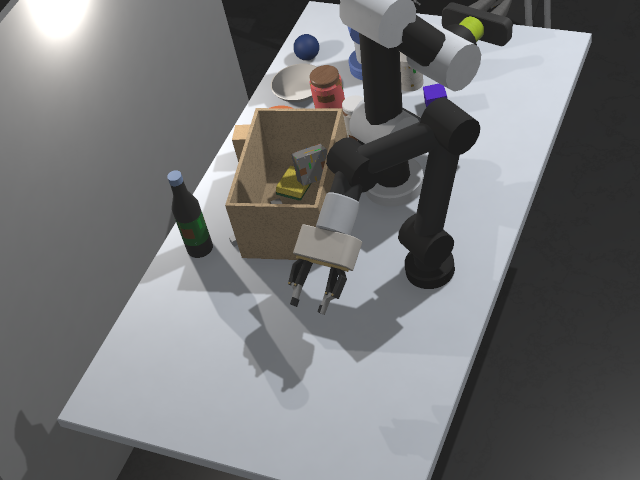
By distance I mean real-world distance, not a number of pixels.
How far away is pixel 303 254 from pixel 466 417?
1085mm

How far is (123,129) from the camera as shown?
2.969 m

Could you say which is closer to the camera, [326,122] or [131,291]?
[326,122]

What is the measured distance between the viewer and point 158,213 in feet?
10.538

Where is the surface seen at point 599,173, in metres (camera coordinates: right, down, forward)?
(0.881, -0.210, 3.729)

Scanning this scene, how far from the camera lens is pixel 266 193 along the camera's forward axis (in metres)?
2.722

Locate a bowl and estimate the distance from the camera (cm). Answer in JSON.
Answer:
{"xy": [293, 83], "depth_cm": 296.5}

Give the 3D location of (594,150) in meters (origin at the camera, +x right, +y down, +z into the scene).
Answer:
(0.882, -0.287, 3.799)

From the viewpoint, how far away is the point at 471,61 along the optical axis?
240.7 cm

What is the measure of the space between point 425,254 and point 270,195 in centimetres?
49.1

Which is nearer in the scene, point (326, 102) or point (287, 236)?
point (287, 236)

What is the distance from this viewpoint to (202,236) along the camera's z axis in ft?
8.484

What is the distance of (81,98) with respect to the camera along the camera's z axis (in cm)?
277.3

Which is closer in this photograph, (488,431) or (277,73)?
(277,73)

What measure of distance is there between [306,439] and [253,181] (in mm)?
649

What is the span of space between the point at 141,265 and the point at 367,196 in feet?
2.620

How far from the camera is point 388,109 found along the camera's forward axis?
246.3cm

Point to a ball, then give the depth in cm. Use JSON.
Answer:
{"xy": [306, 47], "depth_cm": 297.2}

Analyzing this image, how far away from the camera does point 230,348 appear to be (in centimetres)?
244.2
